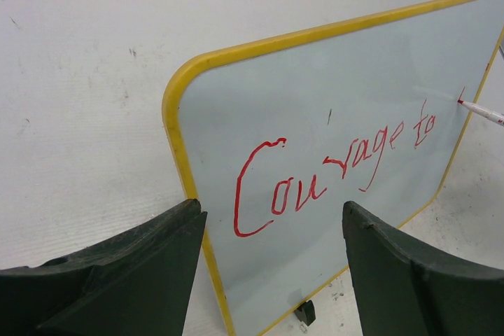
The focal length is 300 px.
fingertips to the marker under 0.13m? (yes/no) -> No.
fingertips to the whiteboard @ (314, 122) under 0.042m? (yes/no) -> No.
